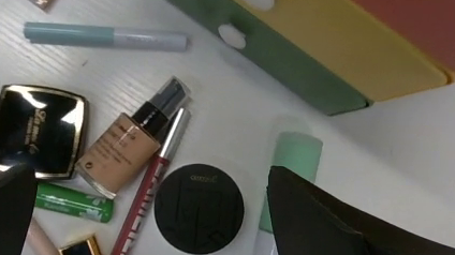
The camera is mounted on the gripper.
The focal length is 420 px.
- Would you need to add to the square black compact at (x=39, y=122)'s x-coordinate to reach the centre's x?
1. no
2. yes
- 2.
- After exchanging the two side halves of this picture, would the right half contain the green tube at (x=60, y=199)?
1. no
2. yes
- 2.
- Sideways bump of the square black compact with the gripper: leading edge is right or left, camera view?
1. right
2. left
- 2.
- To place a caption next to the green tube outside the gap between the green tube and the gripper, should it sit to the right or left of the green tube?
1. right
2. left
- 2.
